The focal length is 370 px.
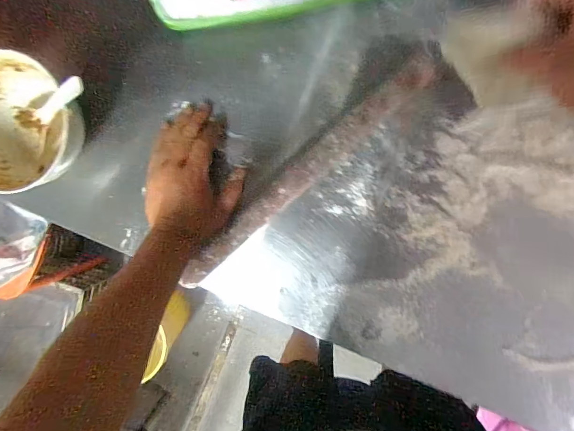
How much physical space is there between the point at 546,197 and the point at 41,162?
61.2 centimetres

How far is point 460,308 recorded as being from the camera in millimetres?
466

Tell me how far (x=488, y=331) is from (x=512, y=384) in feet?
0.232

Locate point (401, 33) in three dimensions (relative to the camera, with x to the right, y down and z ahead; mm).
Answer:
(131, -209, 427)

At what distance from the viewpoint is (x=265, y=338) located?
1403 millimetres

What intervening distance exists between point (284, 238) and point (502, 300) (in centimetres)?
27.8

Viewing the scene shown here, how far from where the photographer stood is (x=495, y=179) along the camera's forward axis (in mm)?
446

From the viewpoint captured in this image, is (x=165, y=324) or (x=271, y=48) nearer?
(x=271, y=48)

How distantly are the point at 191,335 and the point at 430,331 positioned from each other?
1091 millimetres

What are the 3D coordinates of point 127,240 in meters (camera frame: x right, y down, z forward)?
(-0.218, 0.034, 0.490)

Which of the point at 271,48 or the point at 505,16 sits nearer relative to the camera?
the point at 505,16

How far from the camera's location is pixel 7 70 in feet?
1.386

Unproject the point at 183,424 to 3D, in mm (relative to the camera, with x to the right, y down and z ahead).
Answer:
(-407, 818, 1421)

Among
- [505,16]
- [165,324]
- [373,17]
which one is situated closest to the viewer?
[505,16]

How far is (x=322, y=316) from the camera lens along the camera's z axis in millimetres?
475

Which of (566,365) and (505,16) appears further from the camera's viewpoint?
(566,365)

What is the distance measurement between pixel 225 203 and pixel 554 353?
17.50 inches

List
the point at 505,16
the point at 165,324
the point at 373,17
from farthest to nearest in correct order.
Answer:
the point at 165,324, the point at 373,17, the point at 505,16

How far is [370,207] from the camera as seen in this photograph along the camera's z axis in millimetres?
460

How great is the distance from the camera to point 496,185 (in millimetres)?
448

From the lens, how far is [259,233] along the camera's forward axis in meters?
0.441

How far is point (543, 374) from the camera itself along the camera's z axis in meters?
0.467

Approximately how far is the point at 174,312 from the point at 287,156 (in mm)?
1038
